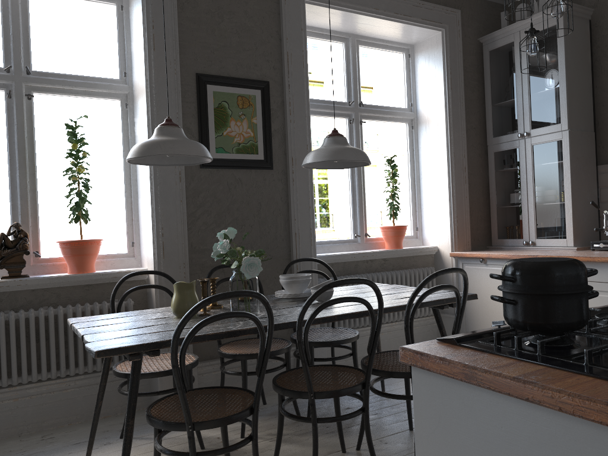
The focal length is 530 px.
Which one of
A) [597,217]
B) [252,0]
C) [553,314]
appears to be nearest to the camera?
[553,314]

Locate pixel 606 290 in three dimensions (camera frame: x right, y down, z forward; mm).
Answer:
(1794, 402, 3371)

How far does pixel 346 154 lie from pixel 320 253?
1694 mm

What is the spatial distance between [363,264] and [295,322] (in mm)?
2135

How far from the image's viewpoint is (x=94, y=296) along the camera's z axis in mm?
3274

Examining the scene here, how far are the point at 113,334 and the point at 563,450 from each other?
1.79m

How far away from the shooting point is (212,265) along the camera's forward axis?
3.45 m

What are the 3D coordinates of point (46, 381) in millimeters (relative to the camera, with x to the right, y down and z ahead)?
(-1647, 900, 3085)

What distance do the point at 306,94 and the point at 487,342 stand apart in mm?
2989

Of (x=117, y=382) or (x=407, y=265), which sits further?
(x=407, y=265)

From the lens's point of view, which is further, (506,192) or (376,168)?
(376,168)

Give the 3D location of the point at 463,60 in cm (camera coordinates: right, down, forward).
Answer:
(122, -149, 468)

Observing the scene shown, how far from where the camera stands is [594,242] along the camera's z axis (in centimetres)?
388

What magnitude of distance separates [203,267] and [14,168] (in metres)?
1.28

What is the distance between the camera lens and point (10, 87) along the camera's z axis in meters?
3.22

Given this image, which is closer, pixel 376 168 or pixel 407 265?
pixel 407 265

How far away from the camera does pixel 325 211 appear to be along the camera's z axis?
28.0 ft

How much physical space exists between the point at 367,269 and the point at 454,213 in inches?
36.3

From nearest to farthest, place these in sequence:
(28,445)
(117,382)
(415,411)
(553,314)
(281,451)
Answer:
1. (553,314)
2. (415,411)
3. (281,451)
4. (28,445)
5. (117,382)

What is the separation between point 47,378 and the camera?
3.13m

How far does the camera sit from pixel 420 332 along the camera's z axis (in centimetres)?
461

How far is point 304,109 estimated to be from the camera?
149 inches

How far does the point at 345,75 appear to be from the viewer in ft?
14.8
